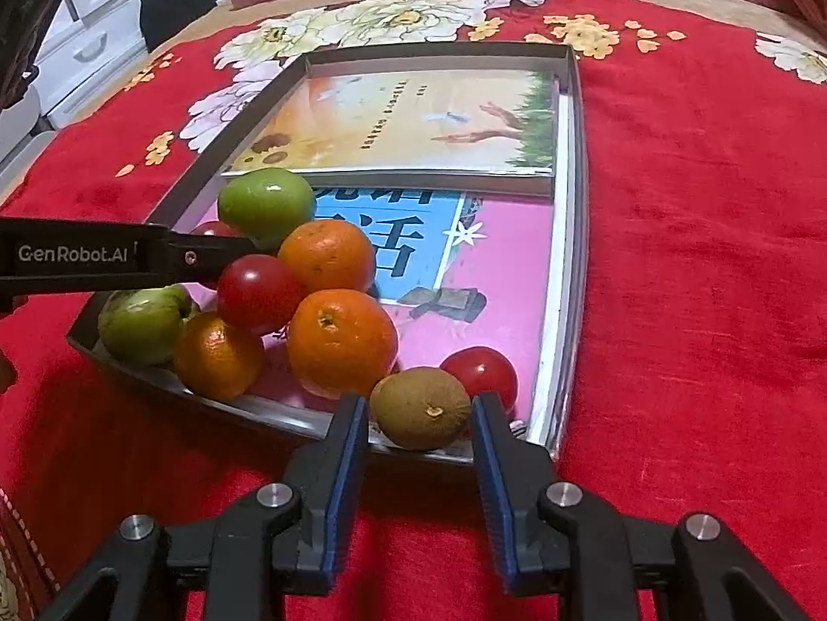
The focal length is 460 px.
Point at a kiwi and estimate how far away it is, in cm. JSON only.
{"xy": [422, 408], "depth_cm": 11.1}
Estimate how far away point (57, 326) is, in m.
0.230
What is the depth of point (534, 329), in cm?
18.5
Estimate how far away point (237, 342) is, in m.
0.170
